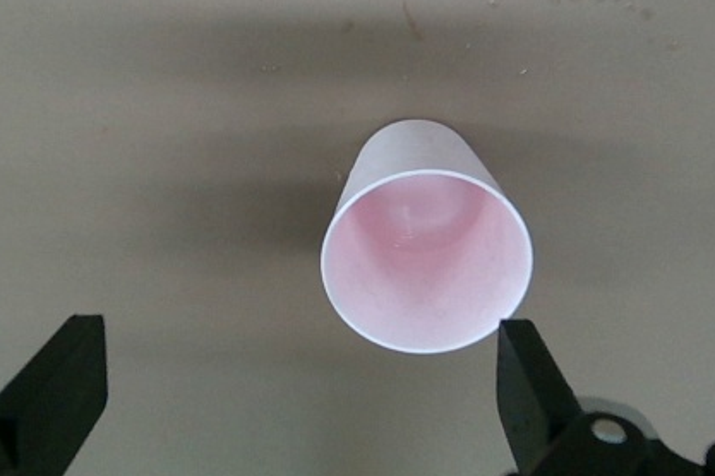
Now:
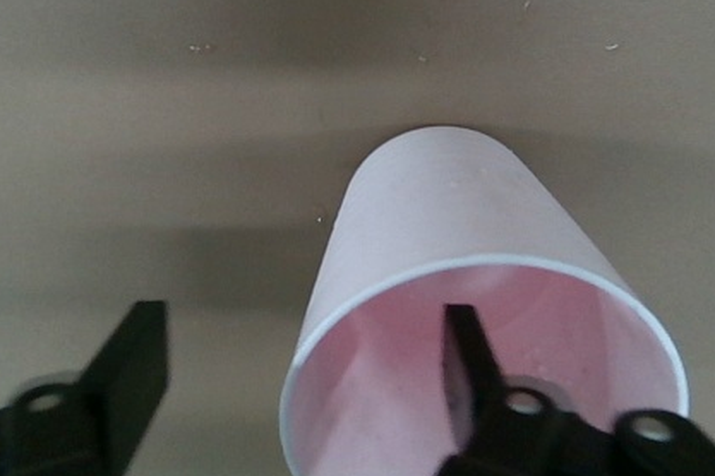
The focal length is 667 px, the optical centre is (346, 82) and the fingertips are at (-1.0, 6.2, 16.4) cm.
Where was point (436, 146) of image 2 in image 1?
[410, 128]
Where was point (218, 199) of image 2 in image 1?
[276, 164]
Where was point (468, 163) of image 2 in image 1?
[427, 135]
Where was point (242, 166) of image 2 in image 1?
[292, 143]
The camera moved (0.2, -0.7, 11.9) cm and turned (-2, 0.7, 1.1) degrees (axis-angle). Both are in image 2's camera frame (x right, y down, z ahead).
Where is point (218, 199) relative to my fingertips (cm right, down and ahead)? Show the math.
Match in image 1: (276, 164)
Lens distortion: small
Without the rotation = (276, 164) rotated by (2, -0.7, -1.1) degrees = (269, 142)
Disparity in y = 142 − 199 = -57 px
Pixels from centre = 142 − 82 = 60 px
Depth = (focal length × move down − pixels from centre × move ahead) / disparity = (667 × (-0.7) − 60 × 11.9) / (-57) = (-466.9 − 714) / (-57) = -1180.9 / (-57) = 20.7 cm
Right of the camera = (x − centre x) × depth / focal length = (218 − 346) × 20.7 / 667 = -4.0 cm
Down from the camera = (y − centre y) × depth / focal length = (199 − 82) × 20.7 / 667 = 3.6 cm
Offset = (right, down, depth) − fingertips = (-4.0, 3.6, 20.7) − (-1.0, 6.2, 16.4) = (-3.0, -2.6, 4.3) cm
If I closed now, would that point be between the fingertips? no
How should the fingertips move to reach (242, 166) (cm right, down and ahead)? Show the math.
Match in image 1: (292, 143)
Lens distortion: small
Without the rotation = (292, 143) rotated by (2, -0.7, -1.1) degrees = (285, 121)
Disparity in y = 121 − 166 = -45 px
Pixels from centre = 121 − 82 = 39 px
Depth = (focal length × move down − pixels from centre × move ahead) / disparity = (667 × (-0.7) − 39 × 11.9) / (-45) = (-466.9 − 464.1) / (-45) = -931 / (-45) = 20.7 cm
Right of the camera = (x − centre x) × depth / focal length = (242 − 346) × 20.7 / 667 = -3.2 cm
Down from the camera = (y − centre y) × depth / focal length = (166 − 82) × 20.7 / 667 = 2.6 cm
Offset = (right, down, depth) − fingertips = (-3.2, 2.6, 20.7) − (-1.0, 6.2, 16.4) = (-2.2, -3.6, 4.3) cm
If I closed now, would that point be between the fingertips? no
